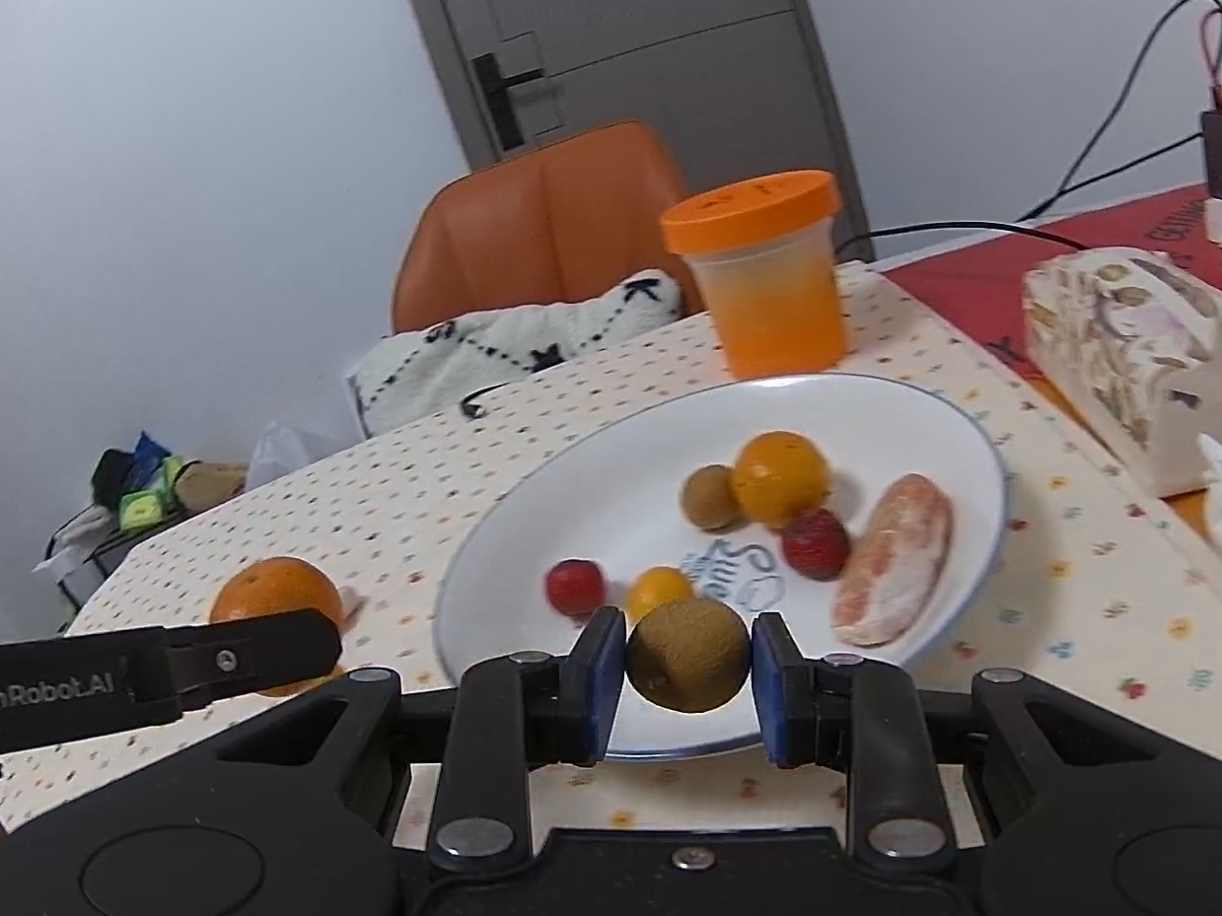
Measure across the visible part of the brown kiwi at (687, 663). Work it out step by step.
True size ~ 1.9 cm
Endpoints: (687, 600), (687, 712)
Apparent size = 712 - 600 = 112 px
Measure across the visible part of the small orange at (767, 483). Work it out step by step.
True size ~ 3.6 cm
Endpoints: (738, 501), (819, 452)
Apparent size = sqrt((819 - 738)**2 + (501 - 452)**2) = 95 px
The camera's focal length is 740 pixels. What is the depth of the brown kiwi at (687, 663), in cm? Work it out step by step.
Depth = focal length * true size / apparent size = 740 * 1.9 / 112 = 12.6 cm
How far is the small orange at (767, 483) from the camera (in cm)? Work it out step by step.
Depth = focal length * true size / apparent size = 740 * 3.6 / 95 = 28.0 cm
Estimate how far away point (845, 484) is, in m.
0.290
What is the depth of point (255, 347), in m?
1.629
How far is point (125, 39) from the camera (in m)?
1.214
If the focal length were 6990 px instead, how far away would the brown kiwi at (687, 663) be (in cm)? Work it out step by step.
Depth = focal length * true size / apparent size = 6990 * 1.9 / 112 = 118.6 cm
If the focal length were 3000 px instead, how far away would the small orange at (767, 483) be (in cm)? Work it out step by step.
Depth = focal length * true size / apparent size = 3000 * 3.6 / 95 = 113.7 cm
